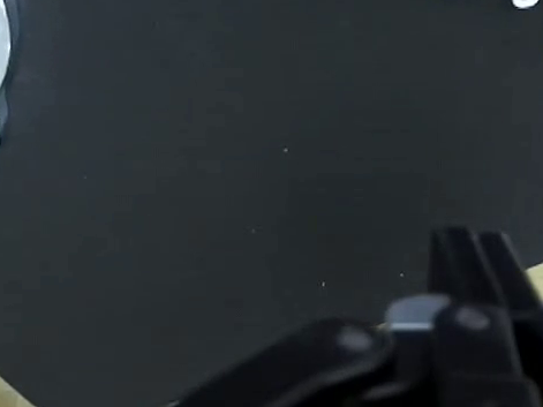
The z-distance from the camera to the spot at pixel (405,98) is 48.0 centimetres.
From the lens, the spot at pixel (136,294) is about 57.9 centimetres away.
The spot at pixel (227,266) appears at a camera distance of 56.1 centimetres.
Comparing how far the spot at pixel (368,374) and the spot at pixel (119,87) are from the camera, the farther is the spot at pixel (119,87).
The camera is separated from the spot at pixel (401,216) by 53.2 centimetres.
The camera sees the spot at pixel (159,89) at a depth of 48.0 centimetres.
